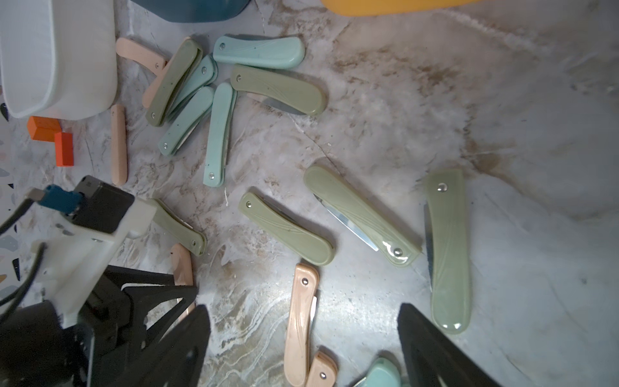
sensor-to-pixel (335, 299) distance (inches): 7.1
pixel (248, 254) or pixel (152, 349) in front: pixel (152, 349)
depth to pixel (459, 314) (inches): 5.3
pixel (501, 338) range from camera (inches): 5.3
